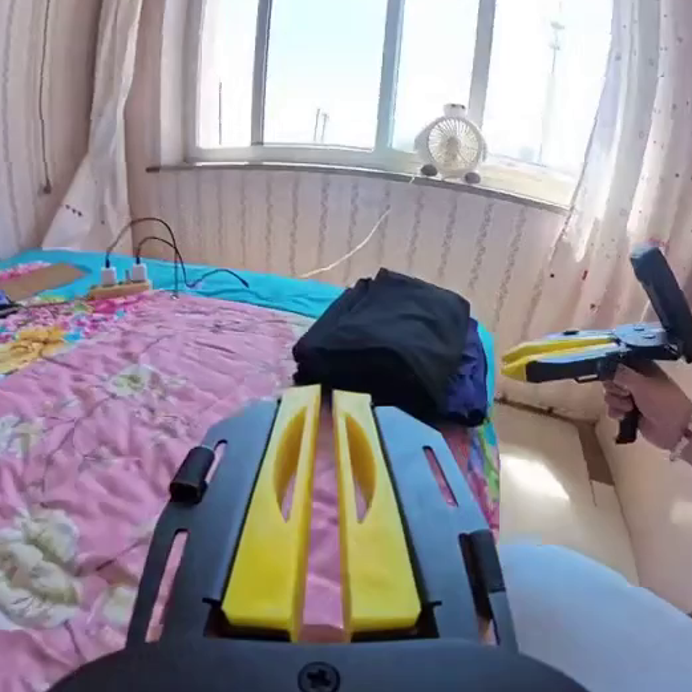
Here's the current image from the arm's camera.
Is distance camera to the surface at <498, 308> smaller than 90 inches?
Yes

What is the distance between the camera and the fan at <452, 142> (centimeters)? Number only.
148.2

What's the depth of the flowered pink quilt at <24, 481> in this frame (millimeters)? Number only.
419

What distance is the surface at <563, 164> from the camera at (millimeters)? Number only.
1455

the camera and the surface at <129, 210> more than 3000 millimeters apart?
No

